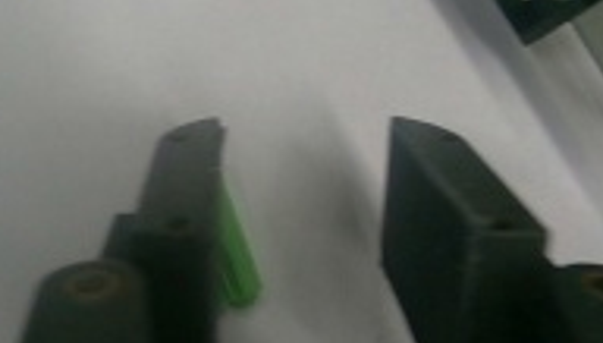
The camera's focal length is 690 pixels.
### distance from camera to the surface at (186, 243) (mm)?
About 72 mm

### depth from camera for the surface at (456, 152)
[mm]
About 87 mm

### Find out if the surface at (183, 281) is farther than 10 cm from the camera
No

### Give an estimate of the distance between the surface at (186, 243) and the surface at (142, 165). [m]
About 0.052 m

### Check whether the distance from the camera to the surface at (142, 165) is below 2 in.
No

